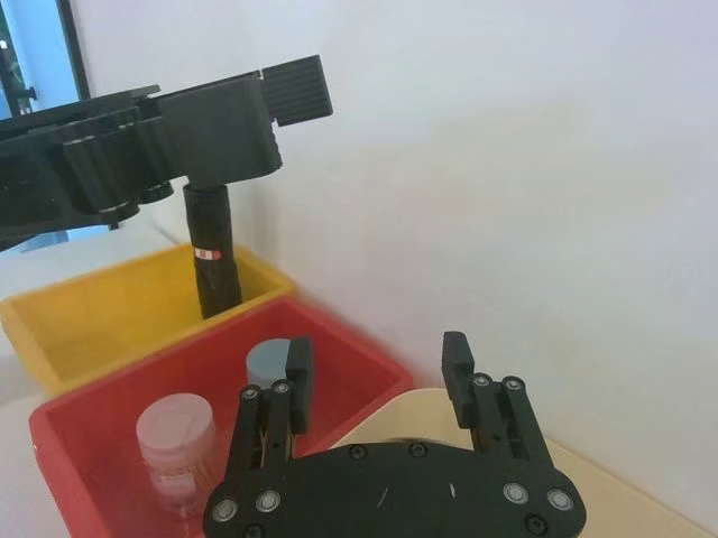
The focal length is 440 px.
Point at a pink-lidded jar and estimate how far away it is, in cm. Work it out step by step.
Pixel: (175, 428)
Endpoints: (169, 396), (193, 515)
Size in pixels = sqrt((193 - 169)**2 + (515 - 396)**2) = 121 px
True size ~ 8.8 cm
Distance = focal length * true size / size in pixels = 440 * 8.8 / 121 = 32.0 cm
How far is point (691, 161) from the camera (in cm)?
20.9
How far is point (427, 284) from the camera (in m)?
0.357
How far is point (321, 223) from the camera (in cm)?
43.2
